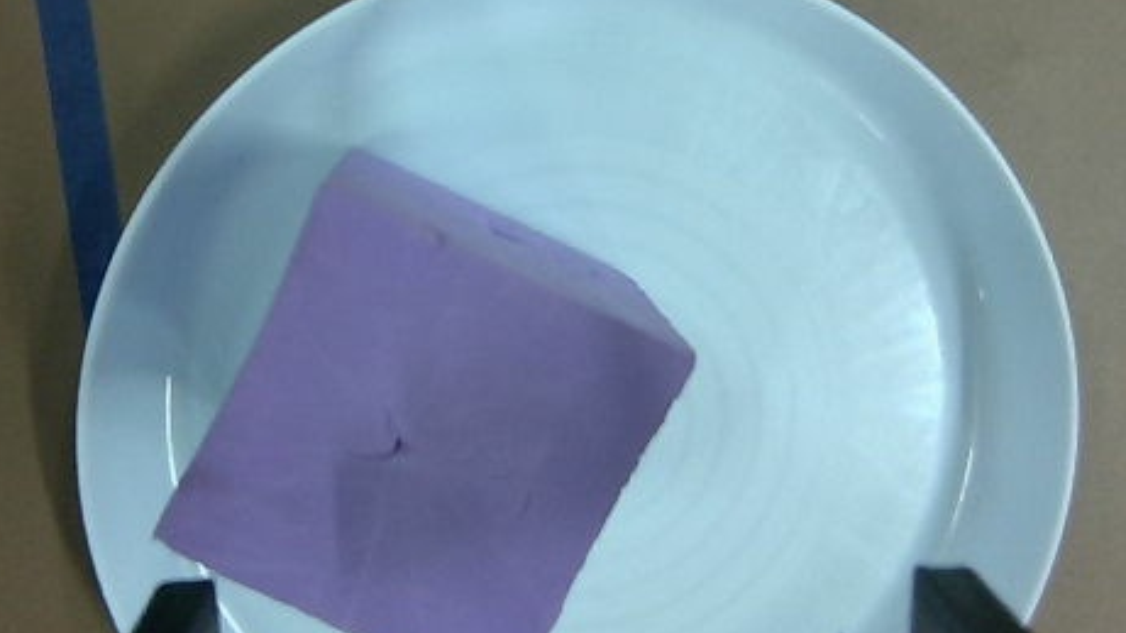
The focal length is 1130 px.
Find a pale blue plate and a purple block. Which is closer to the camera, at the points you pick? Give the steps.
Pale blue plate: pixel (839, 213), depth ~ 25.0 cm
Purple block: pixel (421, 460), depth ~ 19.8 cm
Compare the depths: 19.8 < 25.0
Closer to the camera: purple block
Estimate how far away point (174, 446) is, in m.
0.246
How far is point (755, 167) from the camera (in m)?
0.248
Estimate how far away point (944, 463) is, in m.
0.259
